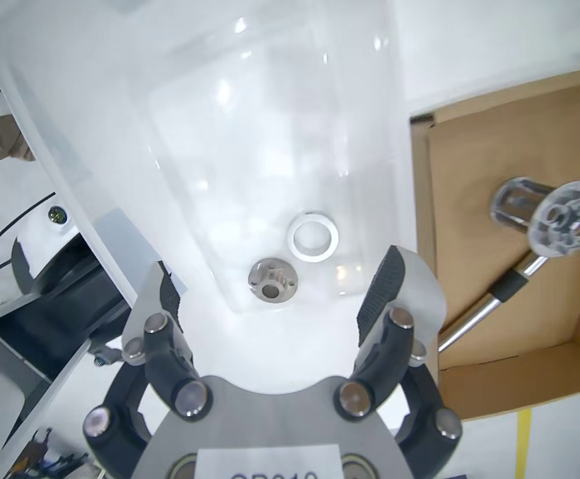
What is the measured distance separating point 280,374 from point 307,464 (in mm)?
325

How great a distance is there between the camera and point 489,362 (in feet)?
0.879

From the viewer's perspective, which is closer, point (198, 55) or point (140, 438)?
point (140, 438)

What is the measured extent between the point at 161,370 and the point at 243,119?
7.58 inches

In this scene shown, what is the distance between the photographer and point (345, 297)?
258 millimetres

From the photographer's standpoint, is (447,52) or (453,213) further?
(453,213)

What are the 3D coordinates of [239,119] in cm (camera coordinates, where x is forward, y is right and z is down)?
(19.1, -4.0, -10.6)

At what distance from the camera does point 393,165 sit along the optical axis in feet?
0.627

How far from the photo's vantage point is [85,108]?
0.197m

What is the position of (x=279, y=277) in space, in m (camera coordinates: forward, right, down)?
(0.243, -0.005, 0.045)

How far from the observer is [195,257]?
25.8 cm

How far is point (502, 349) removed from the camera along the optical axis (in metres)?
0.256

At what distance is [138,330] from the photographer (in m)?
0.081

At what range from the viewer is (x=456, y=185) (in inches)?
7.27

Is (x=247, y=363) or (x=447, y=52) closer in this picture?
(x=447, y=52)

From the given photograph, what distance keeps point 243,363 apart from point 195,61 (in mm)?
373

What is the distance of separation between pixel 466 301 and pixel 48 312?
887mm

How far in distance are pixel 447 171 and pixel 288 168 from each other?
0.465 ft

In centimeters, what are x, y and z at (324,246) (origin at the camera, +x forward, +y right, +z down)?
(22.9, 4.3, 1.0)

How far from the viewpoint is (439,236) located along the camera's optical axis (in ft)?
0.682

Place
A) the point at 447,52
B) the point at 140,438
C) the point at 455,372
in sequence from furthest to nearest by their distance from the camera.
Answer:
1. the point at 455,372
2. the point at 447,52
3. the point at 140,438

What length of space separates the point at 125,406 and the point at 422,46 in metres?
0.271

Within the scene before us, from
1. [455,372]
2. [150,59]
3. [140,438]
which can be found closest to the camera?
[140,438]
